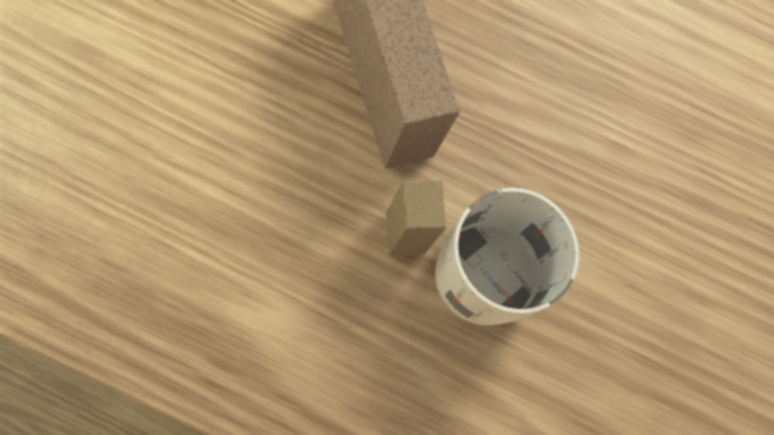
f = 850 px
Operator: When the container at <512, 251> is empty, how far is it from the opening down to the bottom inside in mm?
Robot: Approx. 77 mm.
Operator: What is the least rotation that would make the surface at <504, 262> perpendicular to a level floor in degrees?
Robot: Approx. 90 degrees.
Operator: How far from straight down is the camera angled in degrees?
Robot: Approx. 18 degrees.
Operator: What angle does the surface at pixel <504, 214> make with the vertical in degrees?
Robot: Approx. 3 degrees.
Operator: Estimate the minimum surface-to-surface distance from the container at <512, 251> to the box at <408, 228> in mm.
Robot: Approx. 6 mm.
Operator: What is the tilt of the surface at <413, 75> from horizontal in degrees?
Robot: Approx. 0 degrees.
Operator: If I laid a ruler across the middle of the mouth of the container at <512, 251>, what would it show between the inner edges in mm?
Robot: Approx. 80 mm.
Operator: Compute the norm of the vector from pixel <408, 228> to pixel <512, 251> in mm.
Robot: Approx. 116 mm.
